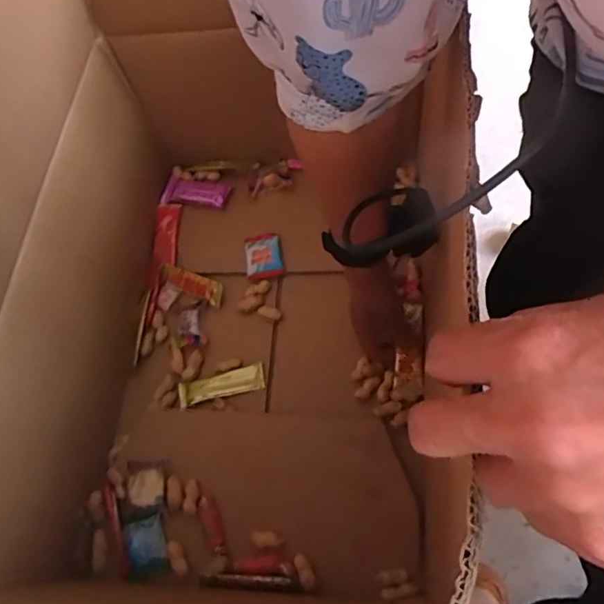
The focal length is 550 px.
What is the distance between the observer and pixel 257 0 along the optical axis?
24.8cm

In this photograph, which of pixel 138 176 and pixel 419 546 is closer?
pixel 419 546

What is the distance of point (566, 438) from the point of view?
0.15m

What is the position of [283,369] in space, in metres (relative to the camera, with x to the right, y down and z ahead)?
(-0.022, 0.081, 0.664)

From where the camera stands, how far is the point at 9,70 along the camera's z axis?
43.8cm

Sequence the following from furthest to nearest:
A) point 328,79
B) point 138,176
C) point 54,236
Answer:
point 138,176 → point 54,236 → point 328,79

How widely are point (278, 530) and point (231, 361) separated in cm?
20.2

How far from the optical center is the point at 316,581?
0.56 m

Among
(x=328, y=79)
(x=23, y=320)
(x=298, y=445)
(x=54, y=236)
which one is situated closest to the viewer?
(x=328, y=79)

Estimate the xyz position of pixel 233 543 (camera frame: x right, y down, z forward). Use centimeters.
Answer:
(-7.0, 24.9, 58.1)

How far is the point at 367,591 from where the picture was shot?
1.834ft

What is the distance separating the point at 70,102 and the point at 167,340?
0.29 metres

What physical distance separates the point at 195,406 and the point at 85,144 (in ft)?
1.05

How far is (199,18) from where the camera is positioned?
56.8 centimetres

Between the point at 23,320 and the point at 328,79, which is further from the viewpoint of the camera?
the point at 23,320

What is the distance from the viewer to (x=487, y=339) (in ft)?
0.57

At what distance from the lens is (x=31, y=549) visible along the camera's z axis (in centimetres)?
52.7

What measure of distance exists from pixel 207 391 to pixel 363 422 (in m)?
0.19

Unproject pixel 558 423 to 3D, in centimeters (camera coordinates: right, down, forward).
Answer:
(7.0, 3.3, 14.9)

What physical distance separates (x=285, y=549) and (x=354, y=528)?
7.3 cm

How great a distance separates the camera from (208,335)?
0.69 m

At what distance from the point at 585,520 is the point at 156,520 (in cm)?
54.0

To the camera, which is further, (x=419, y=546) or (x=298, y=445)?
(x=298, y=445)
